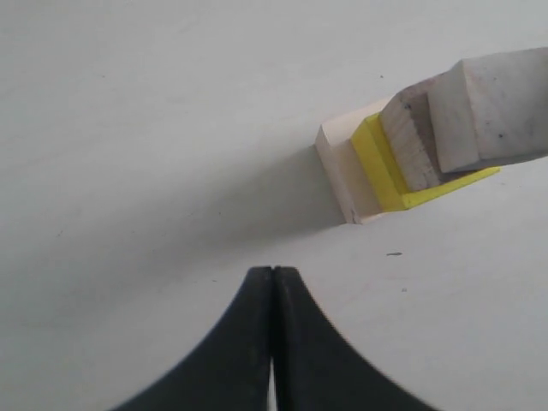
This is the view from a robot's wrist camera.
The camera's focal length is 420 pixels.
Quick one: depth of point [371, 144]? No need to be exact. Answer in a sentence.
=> The camera is separated from point [371, 144] by 10in.
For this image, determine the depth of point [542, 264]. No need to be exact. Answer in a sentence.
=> The estimated depth of point [542, 264] from the camera is 15in.
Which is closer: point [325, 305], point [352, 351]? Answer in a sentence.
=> Looking at point [325, 305] and point [352, 351], the camera sits closer to point [352, 351].
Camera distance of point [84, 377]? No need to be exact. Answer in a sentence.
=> In this image, the depth of point [84, 377] is roughly 15in.
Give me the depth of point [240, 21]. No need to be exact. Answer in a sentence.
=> The camera is separated from point [240, 21] by 16in.
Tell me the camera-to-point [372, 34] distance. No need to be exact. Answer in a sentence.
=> Point [372, 34] appears at a camera distance of 16in.
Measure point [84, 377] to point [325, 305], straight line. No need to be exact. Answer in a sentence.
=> The estimated distance from point [325, 305] to point [84, 377] is 9in.
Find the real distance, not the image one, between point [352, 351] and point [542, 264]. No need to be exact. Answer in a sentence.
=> The distance from point [352, 351] to point [542, 264] is 15in.
